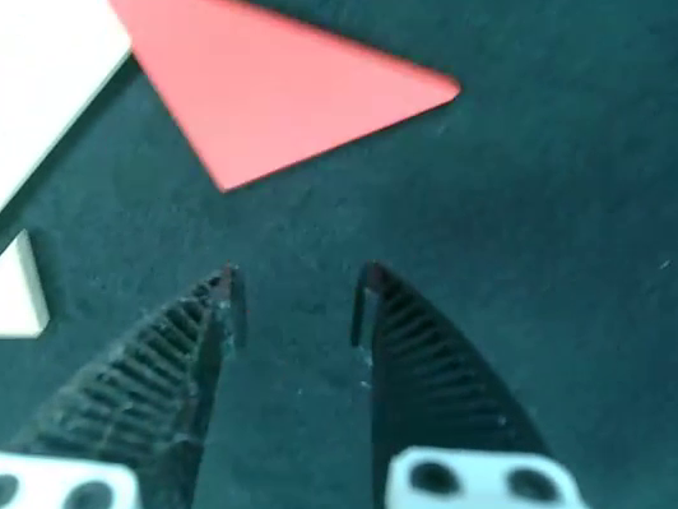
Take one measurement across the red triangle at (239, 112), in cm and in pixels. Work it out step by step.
Physical size: about 5.0 cm
Endpoints: (214, 182), (276, 13)
Apparent size = sqrt((276 - 214)^2 + (182 - 13)^2) = 180 px
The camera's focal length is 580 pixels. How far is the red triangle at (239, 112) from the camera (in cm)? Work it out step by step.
Depth = focal length * physical size / apparent size = 580 * 5.0 / 180 = 16.1 cm
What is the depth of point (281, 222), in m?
0.174
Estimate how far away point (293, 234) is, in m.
0.176
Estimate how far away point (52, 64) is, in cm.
15.4
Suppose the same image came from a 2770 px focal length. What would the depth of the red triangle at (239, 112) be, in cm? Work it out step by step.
Depth = focal length * physical size / apparent size = 2770 * 5.0 / 180 = 76.9 cm
